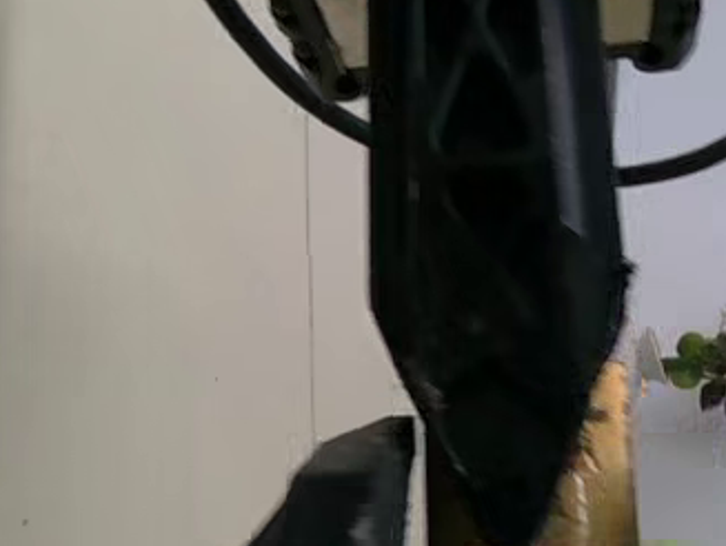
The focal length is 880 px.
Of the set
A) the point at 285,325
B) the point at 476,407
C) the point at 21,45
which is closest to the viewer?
the point at 476,407

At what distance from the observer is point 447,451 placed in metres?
0.094

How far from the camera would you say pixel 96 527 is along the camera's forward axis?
0.248 meters

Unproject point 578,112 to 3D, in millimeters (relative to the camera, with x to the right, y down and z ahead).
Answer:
(24, -18, 96)

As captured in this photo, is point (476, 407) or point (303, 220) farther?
point (303, 220)

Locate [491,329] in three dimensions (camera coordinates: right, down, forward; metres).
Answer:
(0.014, 0.006, 0.091)

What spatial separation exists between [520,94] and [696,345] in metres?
0.663

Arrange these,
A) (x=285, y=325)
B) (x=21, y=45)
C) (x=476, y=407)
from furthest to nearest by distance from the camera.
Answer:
(x=285, y=325)
(x=21, y=45)
(x=476, y=407)

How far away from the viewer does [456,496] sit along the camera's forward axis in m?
0.096

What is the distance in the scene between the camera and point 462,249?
9.3 centimetres

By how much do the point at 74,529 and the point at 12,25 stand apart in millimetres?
156

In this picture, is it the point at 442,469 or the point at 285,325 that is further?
the point at 285,325

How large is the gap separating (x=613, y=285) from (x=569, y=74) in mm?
25

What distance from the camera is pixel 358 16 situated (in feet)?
0.413

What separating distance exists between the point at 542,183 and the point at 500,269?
10 millimetres

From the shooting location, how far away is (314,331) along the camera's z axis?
1.410 feet

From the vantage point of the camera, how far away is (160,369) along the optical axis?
0.301 meters

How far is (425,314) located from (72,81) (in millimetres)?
247

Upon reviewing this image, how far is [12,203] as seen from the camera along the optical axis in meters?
0.263

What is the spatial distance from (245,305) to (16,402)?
142 mm

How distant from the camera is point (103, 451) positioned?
26.1cm

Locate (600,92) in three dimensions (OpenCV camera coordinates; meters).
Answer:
(0.028, -0.021, 0.100)
